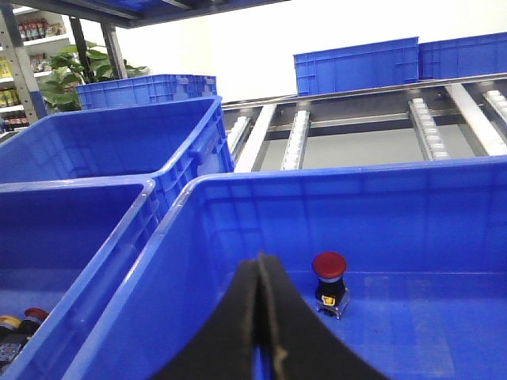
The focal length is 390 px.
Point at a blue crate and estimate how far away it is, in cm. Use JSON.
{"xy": [390, 62], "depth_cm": 130.7}
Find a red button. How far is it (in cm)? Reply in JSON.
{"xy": [328, 265], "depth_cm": 43.9}
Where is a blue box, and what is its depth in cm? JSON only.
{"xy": [478, 55], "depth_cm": 147.0}
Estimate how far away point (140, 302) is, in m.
0.351
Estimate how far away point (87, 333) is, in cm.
34.8
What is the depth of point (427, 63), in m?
1.510
